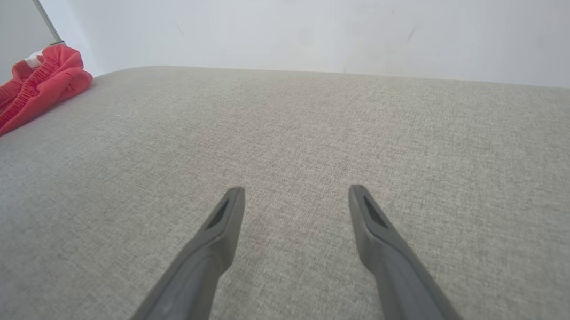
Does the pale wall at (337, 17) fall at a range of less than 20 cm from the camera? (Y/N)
N

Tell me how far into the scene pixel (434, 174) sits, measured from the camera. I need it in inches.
4.8

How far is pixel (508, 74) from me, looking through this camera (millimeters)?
352

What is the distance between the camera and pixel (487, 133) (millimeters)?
144

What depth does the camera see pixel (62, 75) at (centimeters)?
32.6

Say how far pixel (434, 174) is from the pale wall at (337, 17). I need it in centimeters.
41.1

